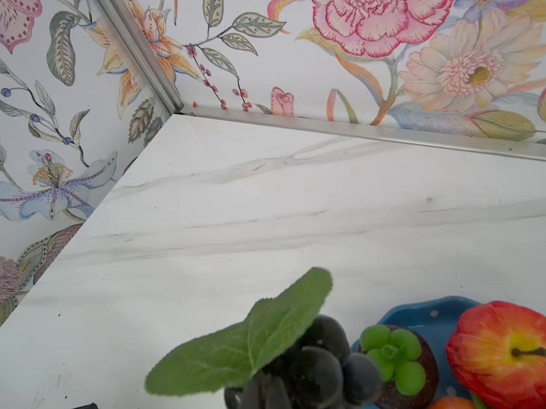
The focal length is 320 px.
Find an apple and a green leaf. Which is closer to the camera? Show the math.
Apple: at (512, 353), depth ~ 20.5 cm
Green leaf: at (250, 23), depth ~ 44.6 cm
Comparison: 20.5 < 44.6
Answer: apple
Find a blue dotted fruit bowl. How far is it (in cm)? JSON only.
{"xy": [430, 317], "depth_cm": 28.5}
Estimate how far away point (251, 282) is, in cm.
38.3
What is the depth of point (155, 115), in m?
0.67
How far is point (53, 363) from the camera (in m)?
0.41
